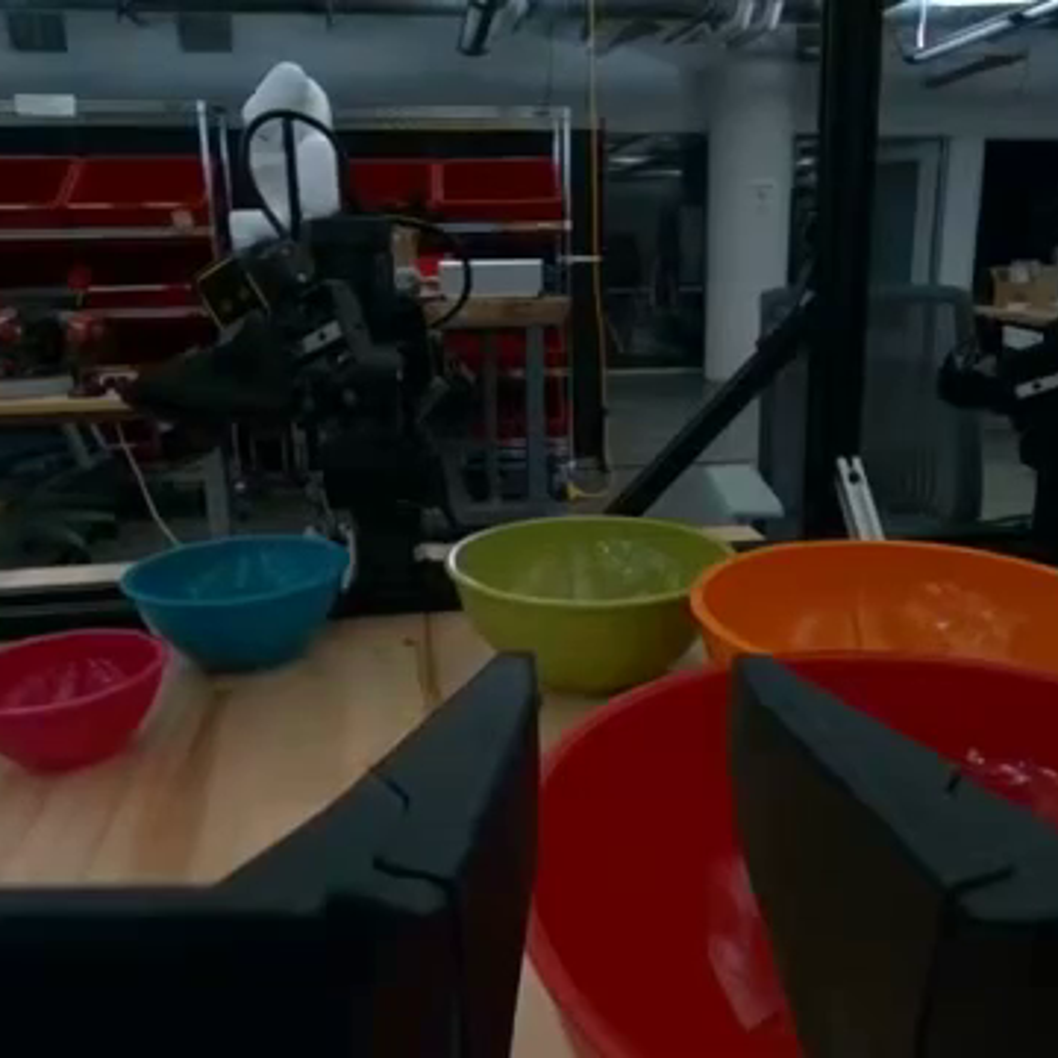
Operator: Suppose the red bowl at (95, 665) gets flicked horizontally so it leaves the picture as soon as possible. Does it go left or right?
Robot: Left.
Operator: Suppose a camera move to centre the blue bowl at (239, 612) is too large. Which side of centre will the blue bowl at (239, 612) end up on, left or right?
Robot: Right.
